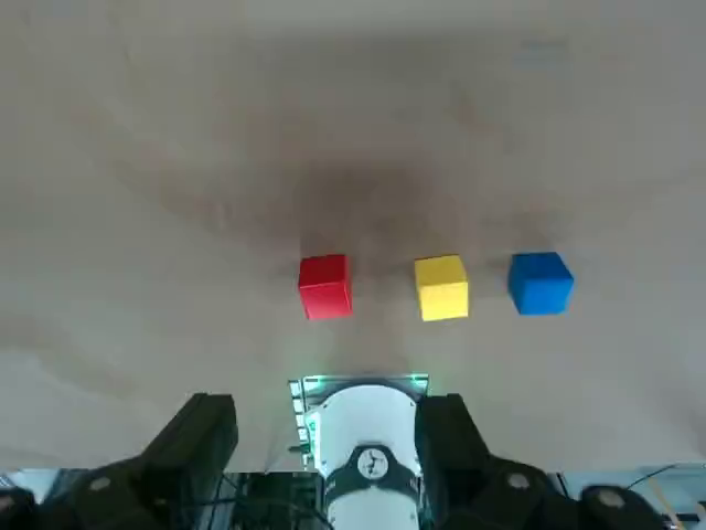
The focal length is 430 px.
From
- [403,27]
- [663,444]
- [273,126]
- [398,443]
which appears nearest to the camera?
[403,27]

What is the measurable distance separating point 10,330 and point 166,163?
341 mm

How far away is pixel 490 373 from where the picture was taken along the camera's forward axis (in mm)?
600

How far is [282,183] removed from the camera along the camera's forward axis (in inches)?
16.43

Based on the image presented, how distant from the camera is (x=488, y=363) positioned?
58.7 centimetres

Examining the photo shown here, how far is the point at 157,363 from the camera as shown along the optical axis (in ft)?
1.891

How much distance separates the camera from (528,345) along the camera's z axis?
56.6cm

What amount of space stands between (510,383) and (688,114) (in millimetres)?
392

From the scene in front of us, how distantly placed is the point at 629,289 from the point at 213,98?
0.505 m

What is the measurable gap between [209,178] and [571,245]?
0.390 metres

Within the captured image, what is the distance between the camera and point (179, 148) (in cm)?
39.3

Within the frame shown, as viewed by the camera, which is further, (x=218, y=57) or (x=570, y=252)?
(x=570, y=252)

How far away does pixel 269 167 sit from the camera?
16.01 inches

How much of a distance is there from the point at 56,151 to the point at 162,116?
112 millimetres

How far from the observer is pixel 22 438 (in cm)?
68.9

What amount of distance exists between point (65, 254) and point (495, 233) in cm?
47.0

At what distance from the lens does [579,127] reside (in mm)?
388

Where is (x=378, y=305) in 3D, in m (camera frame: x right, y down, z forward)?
(0.027, 0.043, 0.516)

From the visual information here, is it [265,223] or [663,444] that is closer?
[265,223]

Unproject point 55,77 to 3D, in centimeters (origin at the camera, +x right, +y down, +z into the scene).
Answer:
(-25.2, -16.0, 35.4)

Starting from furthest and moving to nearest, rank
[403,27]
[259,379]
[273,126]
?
[259,379]
[273,126]
[403,27]

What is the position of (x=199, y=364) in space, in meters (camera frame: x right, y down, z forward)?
(-0.214, 0.130, 0.579)

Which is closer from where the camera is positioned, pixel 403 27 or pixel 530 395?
pixel 403 27
